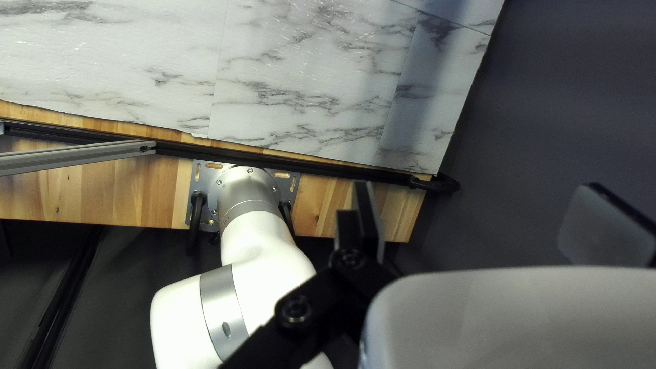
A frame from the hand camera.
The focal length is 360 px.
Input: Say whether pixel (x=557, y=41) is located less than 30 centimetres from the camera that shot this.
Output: no
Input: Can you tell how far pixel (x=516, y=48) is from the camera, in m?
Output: Around 0.632 metres.
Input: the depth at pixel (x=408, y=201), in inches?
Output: Its depth is about 29.3 inches.
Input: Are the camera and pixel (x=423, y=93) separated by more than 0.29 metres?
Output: yes
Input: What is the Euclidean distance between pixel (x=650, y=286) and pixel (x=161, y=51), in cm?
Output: Looks like 56.9 centimetres.
